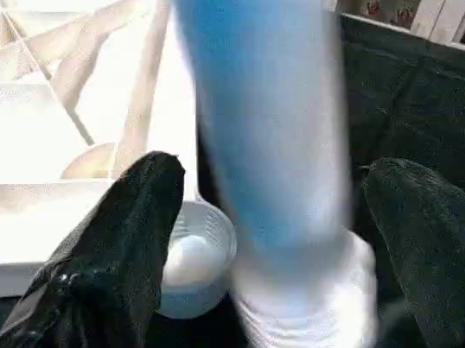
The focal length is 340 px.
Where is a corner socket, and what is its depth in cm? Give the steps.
Location: (192, 259)
Edge pixels: (187, 319), (211, 206)
Size in pixels = √((211 - 187)² + (319 - 206)²) = 116 px
True size ≈ 5.9 cm
Depth = focal length · true size / size in pixels = 340 · 5.9 / 116 = 17.3 cm
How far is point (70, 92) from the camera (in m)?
0.31
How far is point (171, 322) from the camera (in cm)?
17.6
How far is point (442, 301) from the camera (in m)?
0.07
